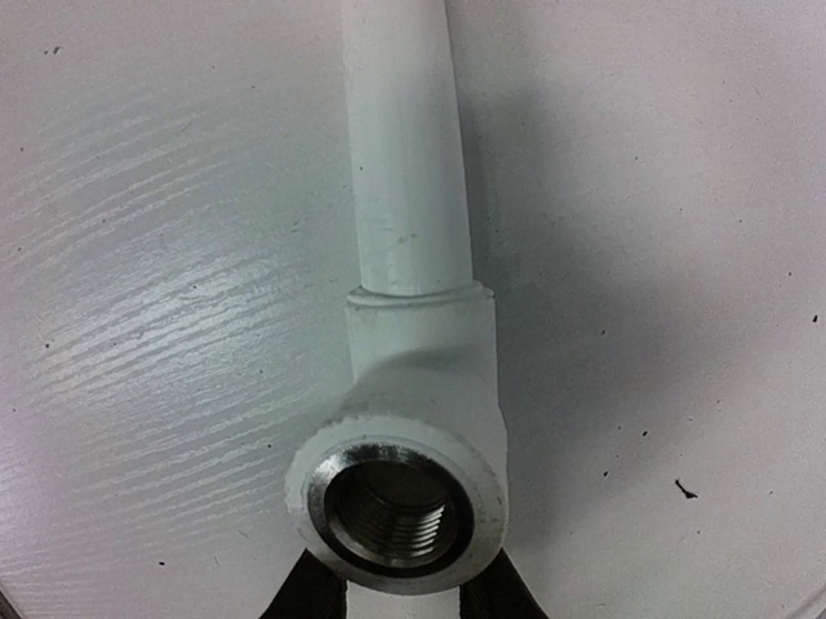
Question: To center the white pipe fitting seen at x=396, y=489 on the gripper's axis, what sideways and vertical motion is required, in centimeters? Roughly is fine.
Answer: Left 0cm, up 2cm.

